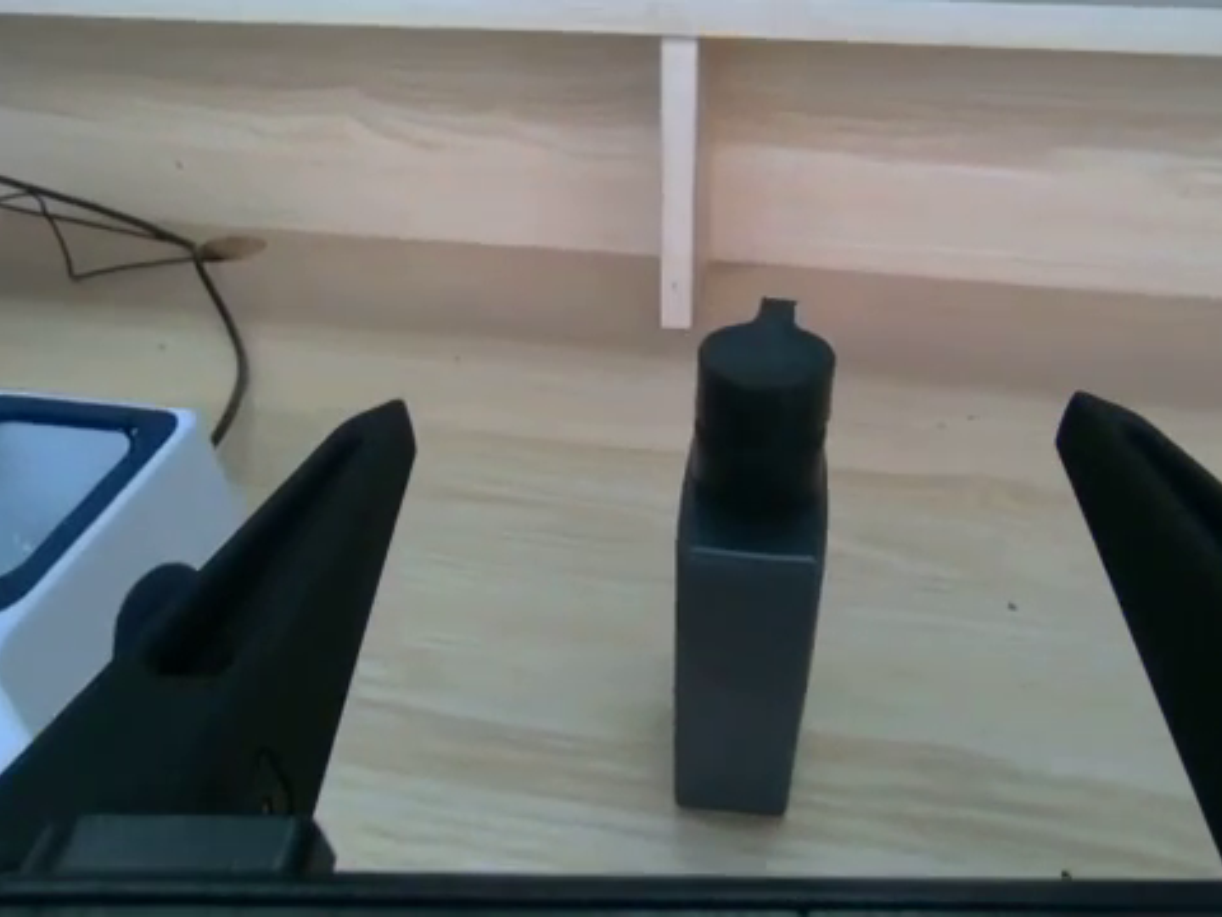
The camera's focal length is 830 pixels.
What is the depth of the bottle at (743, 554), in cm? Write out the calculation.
Real size ≈ 3.3 cm
Edge pixels: (675, 549), (823, 561)
Size in the image = √((823 − 675)² + (561 − 549)²) = 148 px
Depth = focal length × real size / size in the image = 830 × 3.3 / 148 = 18.5 cm
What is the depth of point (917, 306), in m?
0.503
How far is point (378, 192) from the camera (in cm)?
58.9
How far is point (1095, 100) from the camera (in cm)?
45.7
